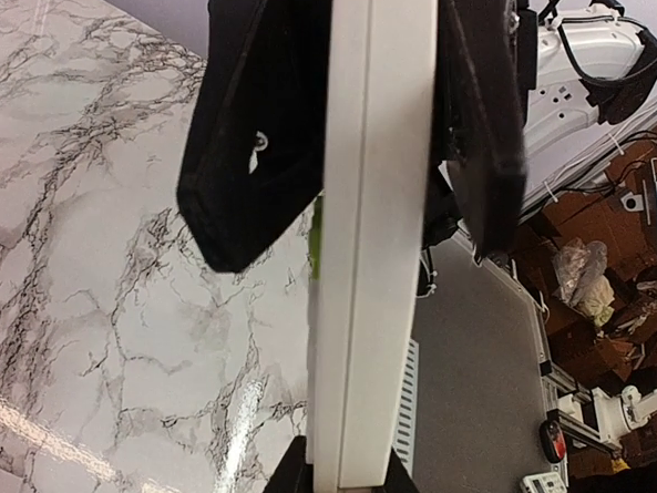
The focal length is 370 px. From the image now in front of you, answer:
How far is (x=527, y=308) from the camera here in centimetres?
76.5

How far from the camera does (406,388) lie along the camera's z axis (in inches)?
16.10

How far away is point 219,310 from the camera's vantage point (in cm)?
32.6

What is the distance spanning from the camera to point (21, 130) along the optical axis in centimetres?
27.8

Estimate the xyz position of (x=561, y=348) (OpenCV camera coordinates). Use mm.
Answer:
(1893, 820, 2562)

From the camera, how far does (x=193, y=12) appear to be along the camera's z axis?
50.5cm

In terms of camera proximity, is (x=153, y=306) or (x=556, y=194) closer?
(x=153, y=306)

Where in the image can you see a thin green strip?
[316,238]

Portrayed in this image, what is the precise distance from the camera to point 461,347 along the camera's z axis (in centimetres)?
52.0

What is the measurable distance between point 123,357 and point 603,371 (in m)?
3.44

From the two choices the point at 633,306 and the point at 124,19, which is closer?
the point at 124,19

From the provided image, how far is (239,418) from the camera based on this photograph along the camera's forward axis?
280mm

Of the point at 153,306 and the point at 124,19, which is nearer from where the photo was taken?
the point at 153,306

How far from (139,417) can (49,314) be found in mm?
104

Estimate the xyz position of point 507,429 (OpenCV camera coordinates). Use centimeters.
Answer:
(27.7, 28.2, 48.5)

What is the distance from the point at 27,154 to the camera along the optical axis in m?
0.27

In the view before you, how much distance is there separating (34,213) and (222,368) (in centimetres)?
21.5

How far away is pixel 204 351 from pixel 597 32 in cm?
42.9
